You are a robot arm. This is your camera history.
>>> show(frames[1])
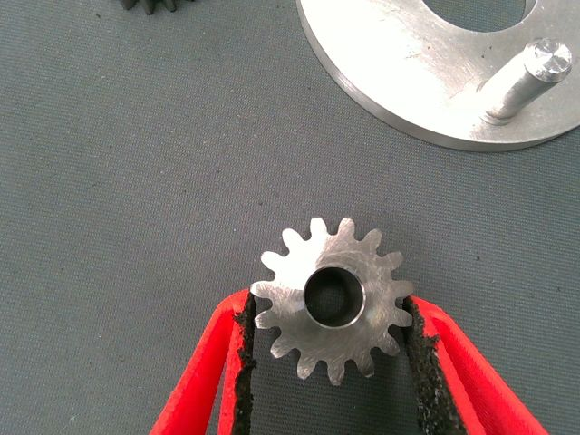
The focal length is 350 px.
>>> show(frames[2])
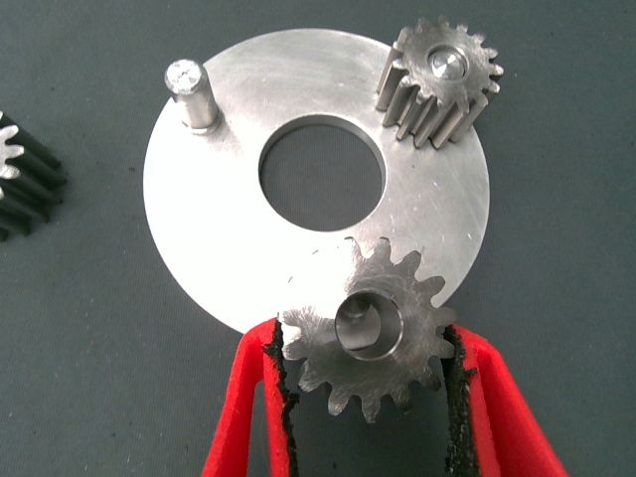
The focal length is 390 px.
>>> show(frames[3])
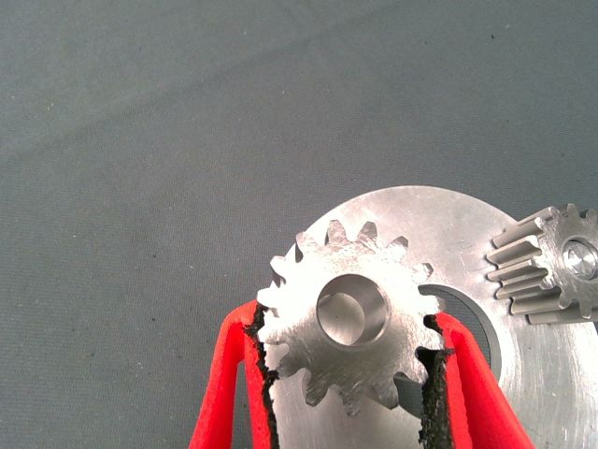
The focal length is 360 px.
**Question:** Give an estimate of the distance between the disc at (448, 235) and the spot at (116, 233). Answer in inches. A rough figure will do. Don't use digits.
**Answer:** five inches

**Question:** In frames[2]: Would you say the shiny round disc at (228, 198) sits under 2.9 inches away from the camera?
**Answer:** no

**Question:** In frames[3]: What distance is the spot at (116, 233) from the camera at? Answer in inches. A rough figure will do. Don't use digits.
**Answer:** six inches

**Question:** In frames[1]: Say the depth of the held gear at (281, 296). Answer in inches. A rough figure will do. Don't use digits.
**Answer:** four inches

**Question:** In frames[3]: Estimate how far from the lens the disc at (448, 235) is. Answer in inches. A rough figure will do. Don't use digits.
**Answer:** six inches

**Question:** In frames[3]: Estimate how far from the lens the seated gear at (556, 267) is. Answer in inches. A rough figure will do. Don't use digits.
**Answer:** five inches

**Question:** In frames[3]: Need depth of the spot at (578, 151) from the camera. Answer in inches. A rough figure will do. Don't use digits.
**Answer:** seven inches

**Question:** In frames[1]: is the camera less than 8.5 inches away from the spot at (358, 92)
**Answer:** yes

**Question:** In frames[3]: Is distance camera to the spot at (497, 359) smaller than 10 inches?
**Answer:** yes

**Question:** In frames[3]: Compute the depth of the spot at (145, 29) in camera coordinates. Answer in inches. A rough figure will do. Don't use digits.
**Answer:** seven inches

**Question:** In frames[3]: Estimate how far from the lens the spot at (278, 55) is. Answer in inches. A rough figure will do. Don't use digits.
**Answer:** seven inches

